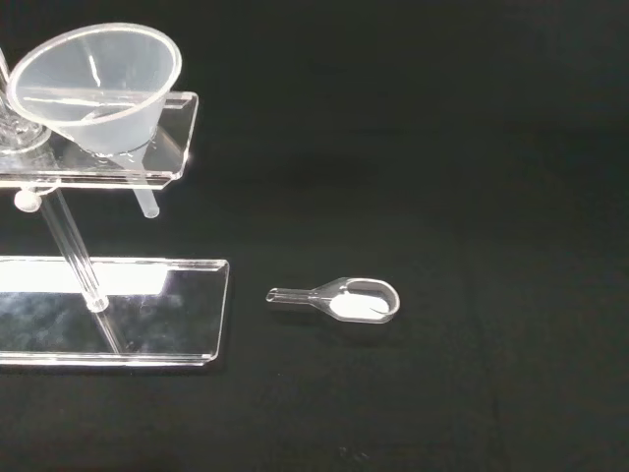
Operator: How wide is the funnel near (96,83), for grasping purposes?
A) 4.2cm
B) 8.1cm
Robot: B) 8.1cm
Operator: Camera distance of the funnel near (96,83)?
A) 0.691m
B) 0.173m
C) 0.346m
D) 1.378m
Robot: C) 0.346m
